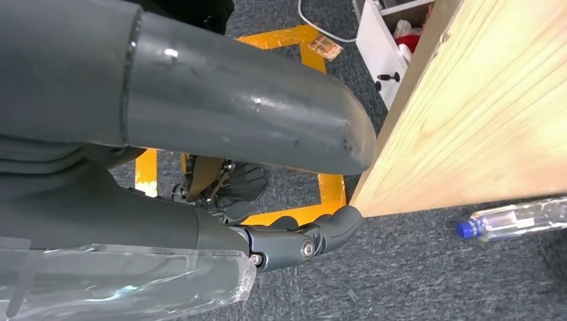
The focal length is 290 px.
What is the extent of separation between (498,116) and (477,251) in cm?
49.5

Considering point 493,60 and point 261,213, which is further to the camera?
point 261,213

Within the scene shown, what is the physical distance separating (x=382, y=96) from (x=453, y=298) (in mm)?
440

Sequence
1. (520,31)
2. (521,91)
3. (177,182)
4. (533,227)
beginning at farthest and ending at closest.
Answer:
(177,182)
(533,227)
(521,91)
(520,31)

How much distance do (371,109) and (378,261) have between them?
0.341 meters

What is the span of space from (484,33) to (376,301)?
0.561m

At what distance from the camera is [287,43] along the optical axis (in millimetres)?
765

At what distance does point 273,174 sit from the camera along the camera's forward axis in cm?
66.2

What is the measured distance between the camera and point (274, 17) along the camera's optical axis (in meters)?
0.798

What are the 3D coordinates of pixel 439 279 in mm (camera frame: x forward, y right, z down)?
(553, 304, 223)

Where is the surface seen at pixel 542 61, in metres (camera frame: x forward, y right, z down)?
(0.127, 0.116, -0.046)

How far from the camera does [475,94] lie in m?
0.151

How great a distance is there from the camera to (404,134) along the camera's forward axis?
0.635 feet

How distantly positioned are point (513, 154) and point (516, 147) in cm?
2.6

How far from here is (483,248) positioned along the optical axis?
0.559 meters

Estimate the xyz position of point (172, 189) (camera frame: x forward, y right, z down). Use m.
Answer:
(0.667, -0.255, 0.059)

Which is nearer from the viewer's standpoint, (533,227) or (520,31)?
(520,31)

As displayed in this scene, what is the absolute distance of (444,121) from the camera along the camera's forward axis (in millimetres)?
179

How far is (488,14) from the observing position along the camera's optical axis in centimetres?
9.8

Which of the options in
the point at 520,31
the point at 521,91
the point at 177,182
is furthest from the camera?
the point at 177,182

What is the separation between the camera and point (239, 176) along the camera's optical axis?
643mm

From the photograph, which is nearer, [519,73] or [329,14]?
[519,73]

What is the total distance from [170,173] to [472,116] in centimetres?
65.3
